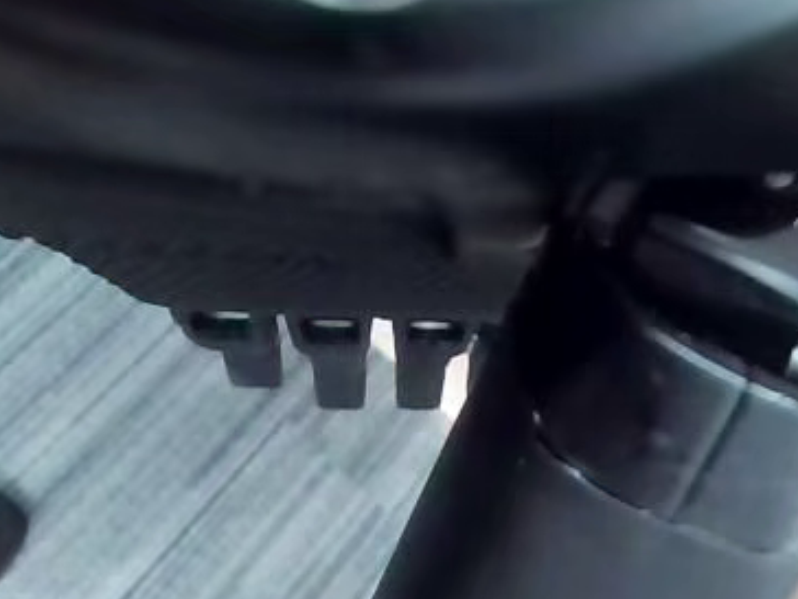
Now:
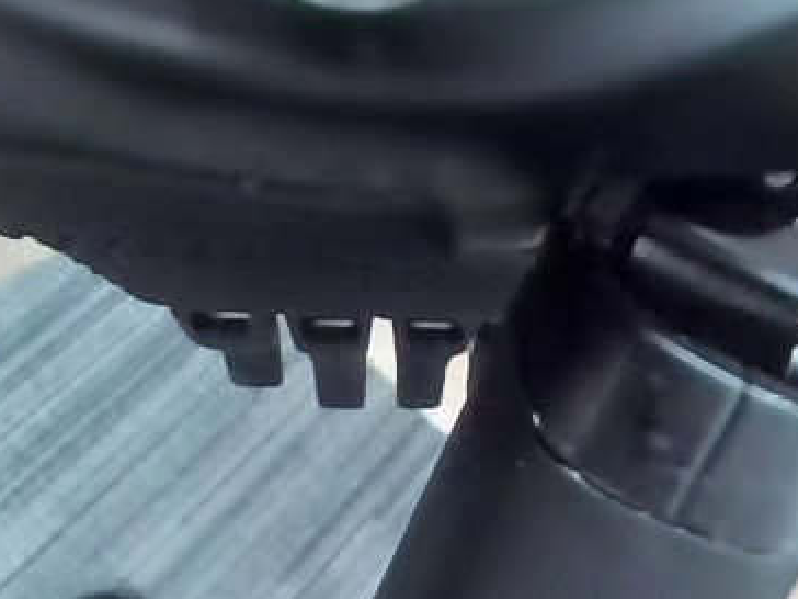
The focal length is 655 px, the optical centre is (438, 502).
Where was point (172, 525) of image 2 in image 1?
[64, 423]
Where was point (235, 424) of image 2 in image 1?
[131, 313]
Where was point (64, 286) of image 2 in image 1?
out of view
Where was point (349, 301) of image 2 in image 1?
on the gripper
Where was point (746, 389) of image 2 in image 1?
on the gripper
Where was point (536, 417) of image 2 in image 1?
on the gripper
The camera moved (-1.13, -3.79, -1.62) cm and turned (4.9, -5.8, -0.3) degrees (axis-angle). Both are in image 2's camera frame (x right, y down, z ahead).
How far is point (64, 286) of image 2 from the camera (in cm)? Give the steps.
Match in image 1: out of view, so can't triangulate
Depth: about 57.2 cm
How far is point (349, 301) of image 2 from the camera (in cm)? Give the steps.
Match in image 1: it moves with the camera, so can't triangulate
Depth: about 7.6 cm
